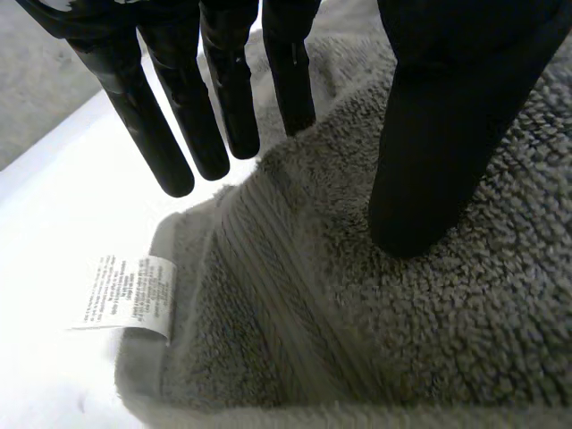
> What is the distance between the camera and point [46, 77] (mm)? A rough figure will do. Answer in a sentence.
The picture puts point [46, 77] at a depth of 585 mm.
> Depth estimate for point [5, 182], please. In mm, please. A rough figure will do. Answer in a sentence.
The picture puts point [5, 182] at a depth of 490 mm.
> Report the depth value at point [66, 109]. In mm, please. A rough figure will do. Answer in a sentence.
The distance from the camera to point [66, 109] is 613 mm.
> How far would I have to move to get from point [34, 180] to point [4, 92] in a straight line (mm)? A rough figure will do. Answer in a sentence.
The straight-line distance between point [34, 180] and point [4, 92] is 216 mm.
> Of the two, point [4, 92] and point [34, 180], which one is farther back? Answer in a sentence.
Seen from the camera, of point [4, 92] and point [34, 180] the further one is point [4, 92].
> Estimate depth: point [19, 95]. In mm, please. A rough figure will do. Answer in a sentence.
Point [19, 95] lies at roughly 558 mm from the camera.
